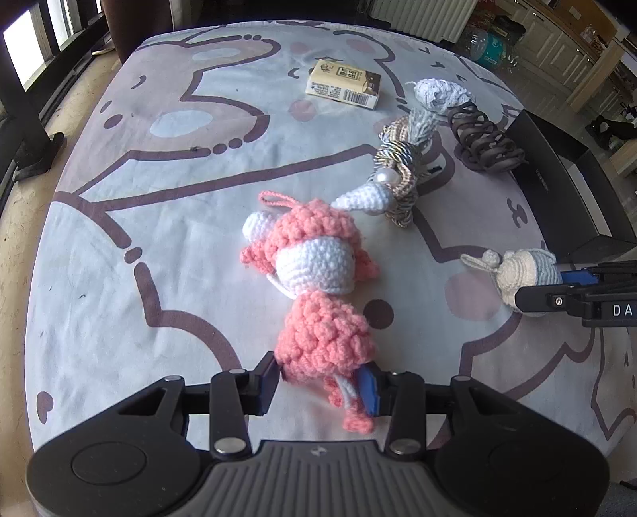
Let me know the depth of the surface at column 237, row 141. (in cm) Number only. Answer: 22.8
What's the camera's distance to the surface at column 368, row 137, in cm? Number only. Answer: 25.1
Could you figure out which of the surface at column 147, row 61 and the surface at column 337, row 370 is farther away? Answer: surface at column 147, row 61
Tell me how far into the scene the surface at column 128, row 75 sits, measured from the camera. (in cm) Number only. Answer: 26.2
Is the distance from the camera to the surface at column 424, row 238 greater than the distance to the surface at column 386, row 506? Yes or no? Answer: Yes
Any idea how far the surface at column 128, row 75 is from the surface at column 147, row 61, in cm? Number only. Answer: 3.8
